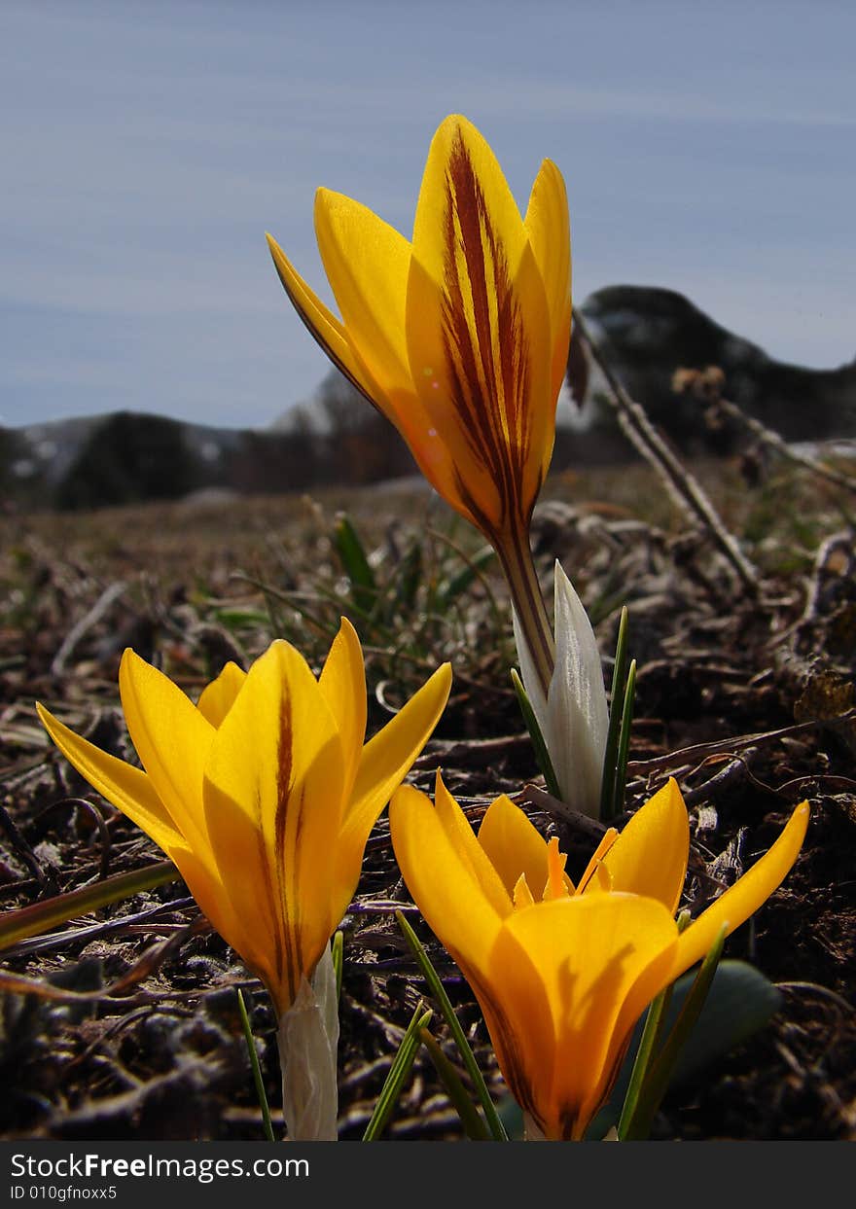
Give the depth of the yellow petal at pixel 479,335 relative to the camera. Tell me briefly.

Maybe 14.3 centimeters.

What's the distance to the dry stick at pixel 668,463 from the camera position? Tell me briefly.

Roughly 26.1 centimeters.

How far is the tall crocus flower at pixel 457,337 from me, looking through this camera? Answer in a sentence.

It's about 14.3 centimeters away.

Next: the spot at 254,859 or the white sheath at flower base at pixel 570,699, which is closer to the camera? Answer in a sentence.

The spot at 254,859 is the nearer one.

